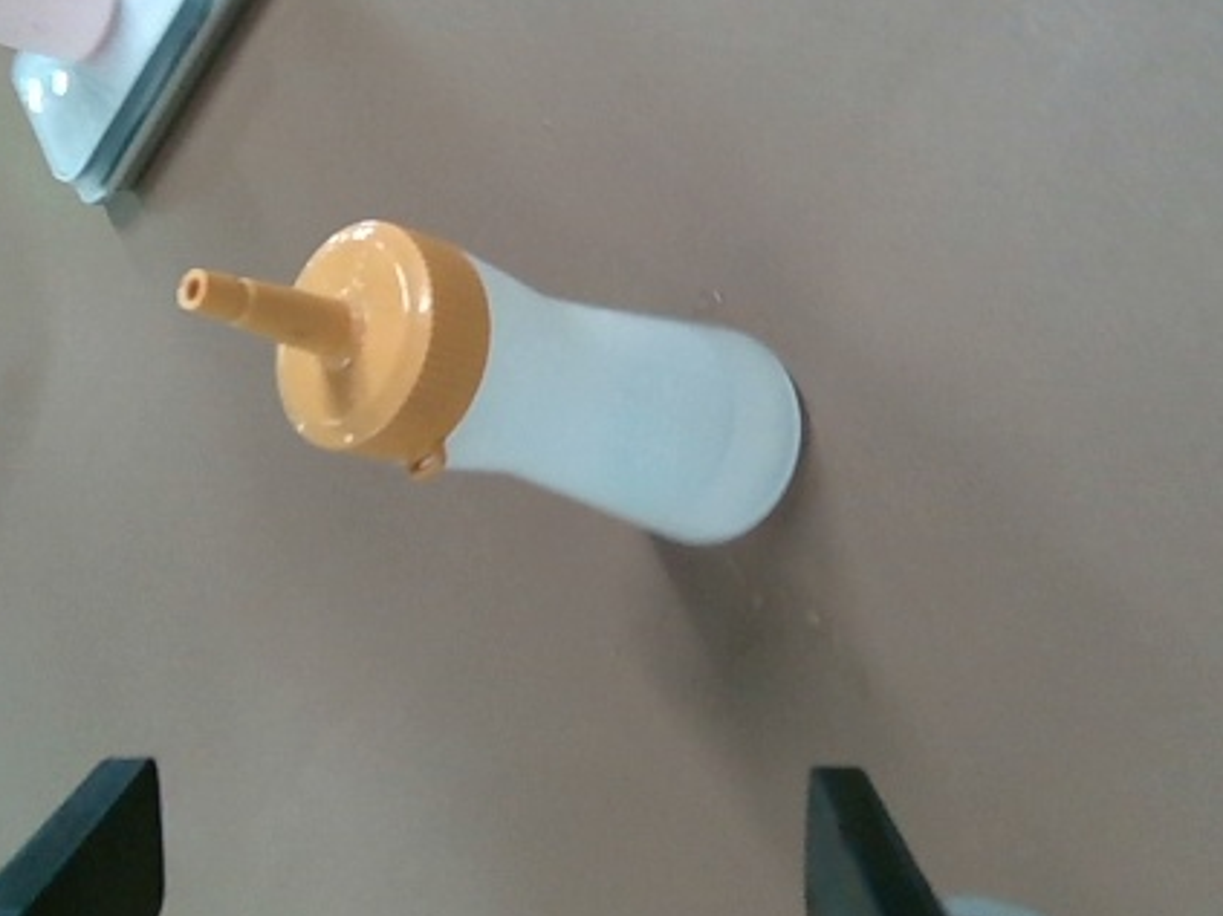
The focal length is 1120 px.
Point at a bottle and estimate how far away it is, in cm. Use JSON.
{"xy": [423, 362], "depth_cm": 23.5}
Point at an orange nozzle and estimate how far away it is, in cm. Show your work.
Location: (302, 319)
Opposite edges: (186, 277), (355, 338)
Size in pixels = √((355 - 186)² + (338 - 277)²) = 180 px
Real size ≈ 3.8 cm
Distance from the camera = focal length × real size / size in pixels = 1120 × 3.8 / 180 = 23.6 cm
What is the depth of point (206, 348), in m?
0.566
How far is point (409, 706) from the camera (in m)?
0.432
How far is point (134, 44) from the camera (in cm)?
60.0
